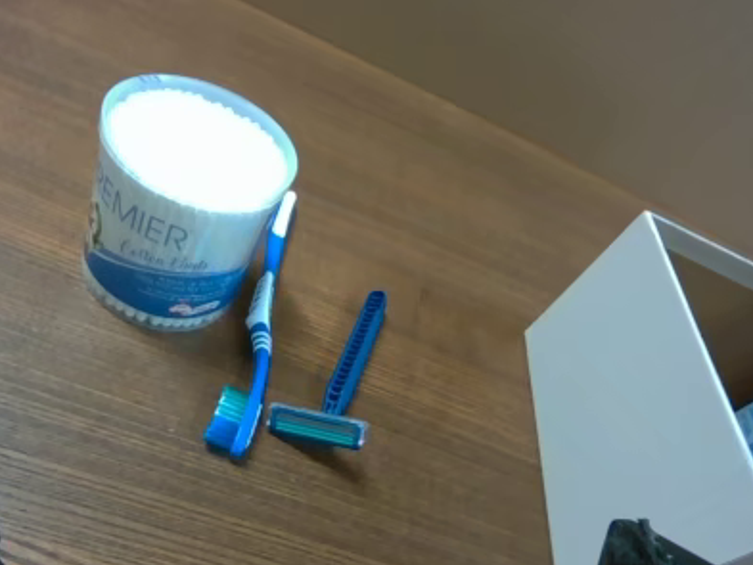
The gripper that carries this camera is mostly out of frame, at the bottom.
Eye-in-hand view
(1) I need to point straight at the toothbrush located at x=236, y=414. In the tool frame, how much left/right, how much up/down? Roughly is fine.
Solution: 28 mm left, 73 mm down
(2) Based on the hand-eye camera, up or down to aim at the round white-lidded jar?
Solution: up
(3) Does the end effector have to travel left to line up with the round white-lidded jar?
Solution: yes
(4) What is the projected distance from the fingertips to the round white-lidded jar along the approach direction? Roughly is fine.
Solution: 181 mm
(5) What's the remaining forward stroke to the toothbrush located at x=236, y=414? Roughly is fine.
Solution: 146 mm
